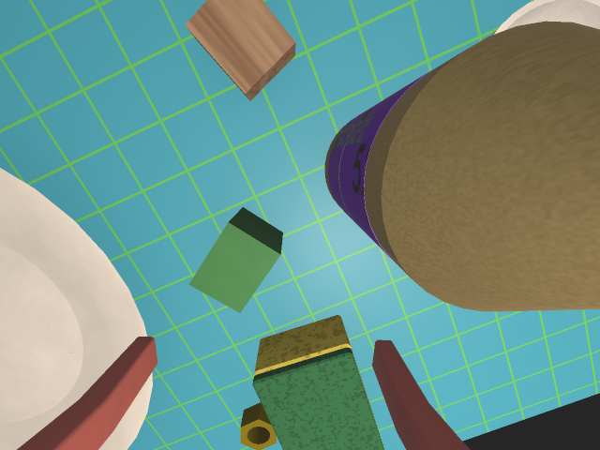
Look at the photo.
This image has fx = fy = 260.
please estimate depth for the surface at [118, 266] 16.6cm.
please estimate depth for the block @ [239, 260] 12.7cm.
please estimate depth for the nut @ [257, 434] 19.6cm.
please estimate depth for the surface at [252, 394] 19.5cm.
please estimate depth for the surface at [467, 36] 14.1cm.
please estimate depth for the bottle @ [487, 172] 4.2cm.
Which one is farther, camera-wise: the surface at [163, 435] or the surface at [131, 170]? The surface at [163, 435].
